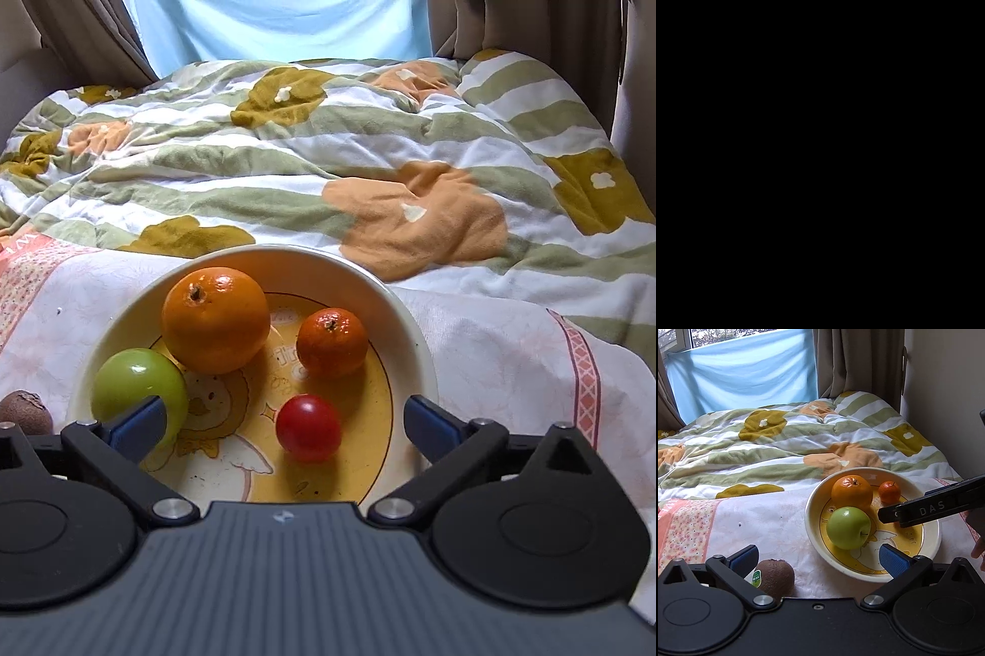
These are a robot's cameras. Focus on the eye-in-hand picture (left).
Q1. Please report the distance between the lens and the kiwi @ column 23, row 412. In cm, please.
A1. about 19.4 centimeters

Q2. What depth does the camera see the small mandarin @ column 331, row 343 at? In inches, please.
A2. about 7.1 inches

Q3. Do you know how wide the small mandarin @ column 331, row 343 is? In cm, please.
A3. about 3.7 centimeters

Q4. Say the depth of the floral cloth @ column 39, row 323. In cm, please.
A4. about 29.3 centimeters

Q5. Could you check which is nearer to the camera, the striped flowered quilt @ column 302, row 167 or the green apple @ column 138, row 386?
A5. the green apple

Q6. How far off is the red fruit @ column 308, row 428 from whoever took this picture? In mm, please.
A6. about 155 millimeters

